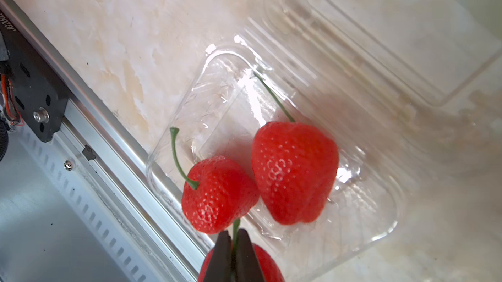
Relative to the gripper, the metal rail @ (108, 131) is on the left.
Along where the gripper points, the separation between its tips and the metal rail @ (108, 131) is 10.5cm.
